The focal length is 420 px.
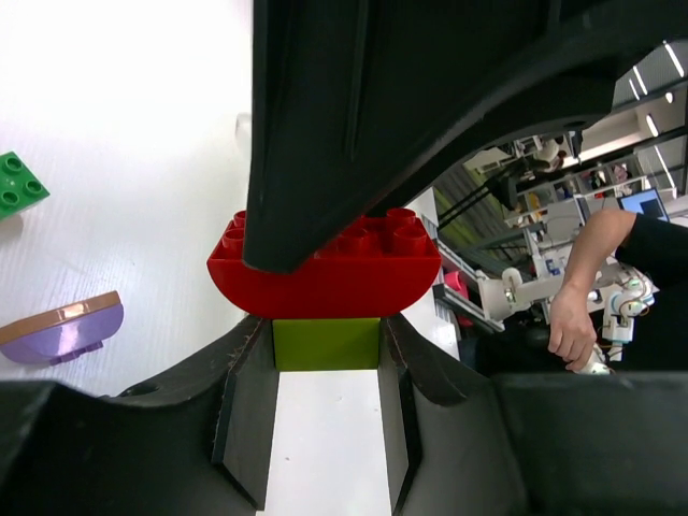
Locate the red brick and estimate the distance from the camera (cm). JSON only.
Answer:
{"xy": [323, 282], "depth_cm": 11.7}

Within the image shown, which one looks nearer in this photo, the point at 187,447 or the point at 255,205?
the point at 187,447

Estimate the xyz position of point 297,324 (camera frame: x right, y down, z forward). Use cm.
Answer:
(-1.5, 2.0, 12.6)

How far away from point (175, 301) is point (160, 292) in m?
0.016

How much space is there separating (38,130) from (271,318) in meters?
0.294

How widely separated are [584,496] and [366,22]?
0.092 meters

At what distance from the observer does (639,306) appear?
0.842 metres

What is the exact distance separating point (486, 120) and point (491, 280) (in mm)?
1041

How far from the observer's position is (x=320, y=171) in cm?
10.2

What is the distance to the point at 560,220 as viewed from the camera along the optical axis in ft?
10.045

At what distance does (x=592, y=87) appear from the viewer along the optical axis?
0.136 meters

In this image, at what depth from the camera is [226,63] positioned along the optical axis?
517mm

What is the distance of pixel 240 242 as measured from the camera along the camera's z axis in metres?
0.116

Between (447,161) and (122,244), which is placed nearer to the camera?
(447,161)

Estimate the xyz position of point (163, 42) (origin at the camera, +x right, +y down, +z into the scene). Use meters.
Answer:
(-0.193, -0.226, 0.436)

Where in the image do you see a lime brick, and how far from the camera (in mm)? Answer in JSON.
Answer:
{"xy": [325, 343], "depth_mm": 130}

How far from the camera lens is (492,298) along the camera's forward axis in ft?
3.593

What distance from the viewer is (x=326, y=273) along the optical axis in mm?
115
